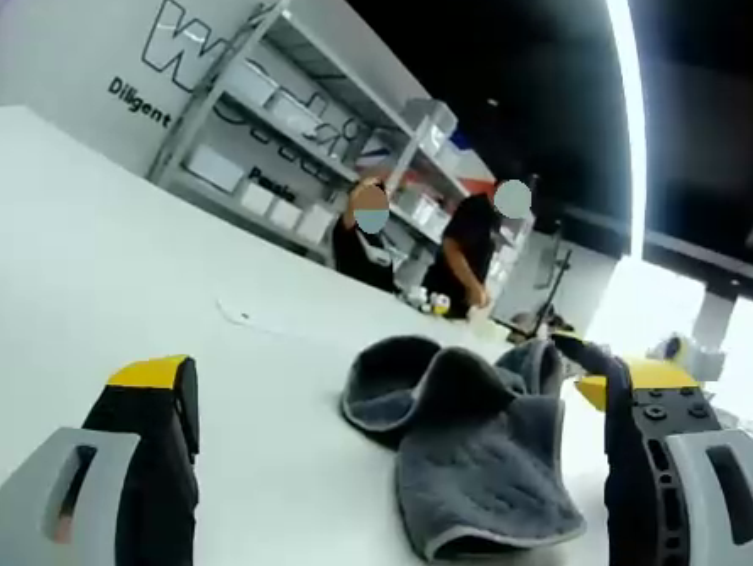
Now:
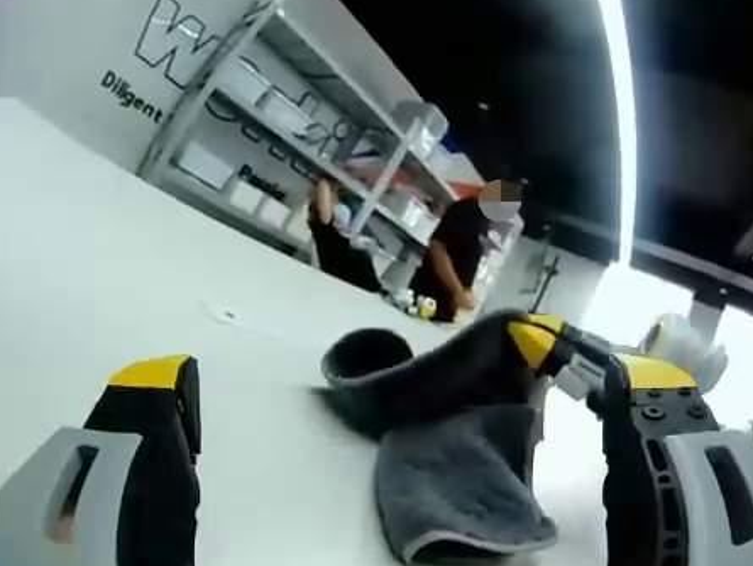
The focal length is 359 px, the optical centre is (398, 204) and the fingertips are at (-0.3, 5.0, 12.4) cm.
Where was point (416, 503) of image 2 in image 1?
[437, 501]
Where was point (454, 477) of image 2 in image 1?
[476, 474]
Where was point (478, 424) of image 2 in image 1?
[499, 422]
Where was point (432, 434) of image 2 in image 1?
[453, 432]
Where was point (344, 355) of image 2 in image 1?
[368, 359]
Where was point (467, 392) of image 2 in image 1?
[488, 391]
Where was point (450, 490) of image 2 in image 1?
[472, 487]
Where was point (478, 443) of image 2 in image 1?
[498, 441]
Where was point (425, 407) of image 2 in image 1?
[446, 406]
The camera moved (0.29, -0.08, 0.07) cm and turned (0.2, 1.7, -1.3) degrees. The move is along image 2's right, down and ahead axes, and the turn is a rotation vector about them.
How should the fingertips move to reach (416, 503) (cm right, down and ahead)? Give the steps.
Same point in image 1: (437, 501)
Lens distortion: too large to triangulate
Depth ≈ 16.8 cm
Right of the camera ≈ 1.1 cm
Down from the camera ≈ 18.8 cm
From the fingertips = (right, down, depth) - fingertips = (1.1, 18.8, 16.8) - (-0.3, 5.0, 12.4) = (1.4, 13.8, 4.4) cm
Is that point where the fingertips would close? no
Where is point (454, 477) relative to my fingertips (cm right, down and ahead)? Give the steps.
Same point in image 1: (476, 474)
Lens distortion: too large to triangulate
Depth ≈ 20.0 cm
Right of the camera ≈ 4.0 cm
Down from the camera ≈ 19.4 cm
From the fingertips = (right, down, depth) - fingertips = (4.0, 19.4, 20.0) - (-0.3, 5.0, 12.4) = (4.3, 14.4, 7.6) cm
Is that point where the fingertips would close? no
